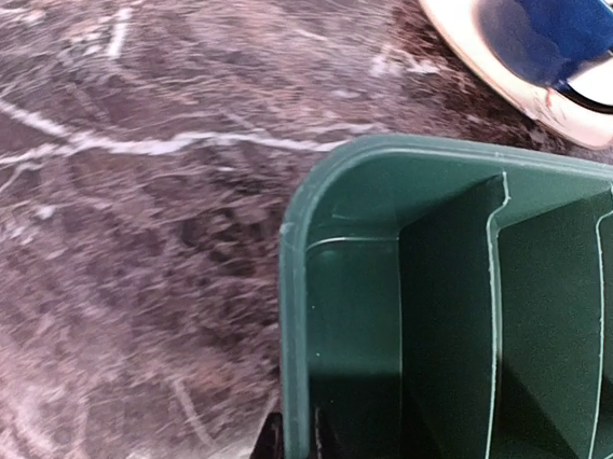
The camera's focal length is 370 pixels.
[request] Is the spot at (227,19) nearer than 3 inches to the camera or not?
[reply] No
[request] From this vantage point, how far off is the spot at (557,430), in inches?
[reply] Around 4.6 inches.
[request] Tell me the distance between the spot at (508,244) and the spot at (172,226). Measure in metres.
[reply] Close to 0.155 metres.
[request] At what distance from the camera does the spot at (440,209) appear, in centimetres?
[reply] About 12.5 centimetres.
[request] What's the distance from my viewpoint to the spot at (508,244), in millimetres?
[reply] 155 millimetres.
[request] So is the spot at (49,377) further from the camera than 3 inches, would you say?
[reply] Yes
